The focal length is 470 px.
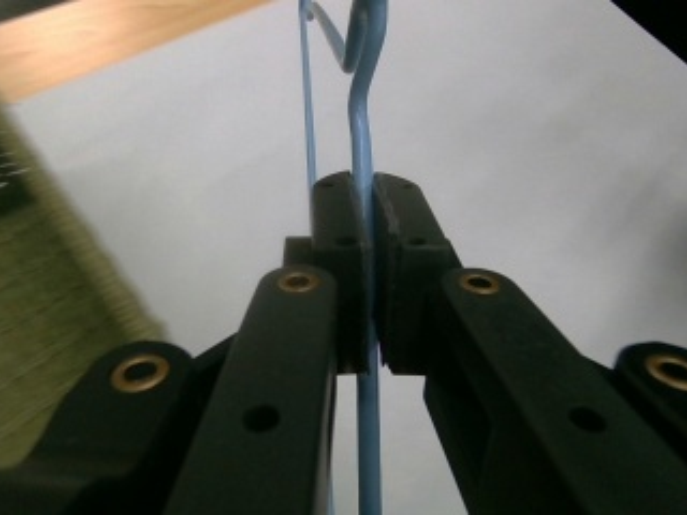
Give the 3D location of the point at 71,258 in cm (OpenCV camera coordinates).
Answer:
(-17.2, 0.1, 29.0)

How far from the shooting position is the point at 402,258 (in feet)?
0.285

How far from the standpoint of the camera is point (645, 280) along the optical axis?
1.268 ft

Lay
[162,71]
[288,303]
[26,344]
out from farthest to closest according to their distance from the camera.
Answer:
[162,71] → [26,344] → [288,303]

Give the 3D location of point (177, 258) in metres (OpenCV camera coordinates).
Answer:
(-0.111, 0.001, 0.308)

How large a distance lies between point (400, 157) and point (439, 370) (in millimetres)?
314

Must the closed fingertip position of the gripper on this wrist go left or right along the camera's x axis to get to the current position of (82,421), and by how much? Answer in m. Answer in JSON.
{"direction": "left", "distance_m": 0.034}

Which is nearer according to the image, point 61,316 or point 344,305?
point 344,305

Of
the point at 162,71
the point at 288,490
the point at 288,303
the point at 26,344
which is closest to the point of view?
the point at 288,490

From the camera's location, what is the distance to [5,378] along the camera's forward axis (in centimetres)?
25.5

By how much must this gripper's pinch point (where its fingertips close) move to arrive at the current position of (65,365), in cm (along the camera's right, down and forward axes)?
(-16.3, 6.7, 15.7)

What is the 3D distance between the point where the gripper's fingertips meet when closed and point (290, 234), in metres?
0.229

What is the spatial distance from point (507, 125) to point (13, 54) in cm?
42.3

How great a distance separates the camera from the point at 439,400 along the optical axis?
0.287ft

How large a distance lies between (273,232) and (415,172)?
5.08 inches

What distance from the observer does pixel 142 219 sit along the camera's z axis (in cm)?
31.3

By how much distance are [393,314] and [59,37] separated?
17.28 inches

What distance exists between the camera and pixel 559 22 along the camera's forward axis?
1.658 feet

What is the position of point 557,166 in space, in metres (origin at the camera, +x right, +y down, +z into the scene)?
(0.190, -0.081, 0.417)

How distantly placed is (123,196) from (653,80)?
534 millimetres

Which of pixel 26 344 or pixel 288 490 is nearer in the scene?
pixel 288 490

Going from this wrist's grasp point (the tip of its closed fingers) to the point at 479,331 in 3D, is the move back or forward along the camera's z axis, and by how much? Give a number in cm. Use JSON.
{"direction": "back", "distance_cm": 3.8}

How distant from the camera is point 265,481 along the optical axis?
0.153 feet

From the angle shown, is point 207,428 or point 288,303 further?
point 288,303

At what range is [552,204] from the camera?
0.397 metres

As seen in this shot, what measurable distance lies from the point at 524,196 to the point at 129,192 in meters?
0.310

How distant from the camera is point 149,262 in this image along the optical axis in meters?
0.302
